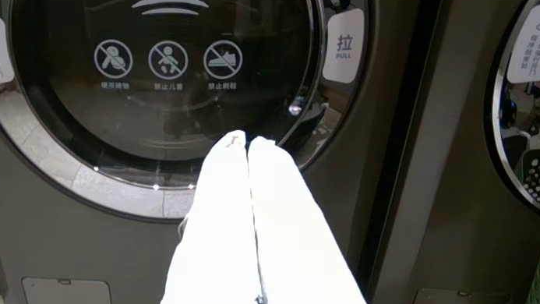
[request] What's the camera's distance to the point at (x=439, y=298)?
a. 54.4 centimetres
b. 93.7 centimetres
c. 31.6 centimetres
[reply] b. 93.7 centimetres
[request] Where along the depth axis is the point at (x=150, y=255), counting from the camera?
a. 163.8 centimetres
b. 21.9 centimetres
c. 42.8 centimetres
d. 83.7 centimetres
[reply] d. 83.7 centimetres
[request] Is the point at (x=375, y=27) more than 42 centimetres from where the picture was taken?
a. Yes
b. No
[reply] a. Yes
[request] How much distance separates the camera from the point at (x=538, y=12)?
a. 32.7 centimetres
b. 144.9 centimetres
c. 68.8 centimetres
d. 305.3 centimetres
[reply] c. 68.8 centimetres
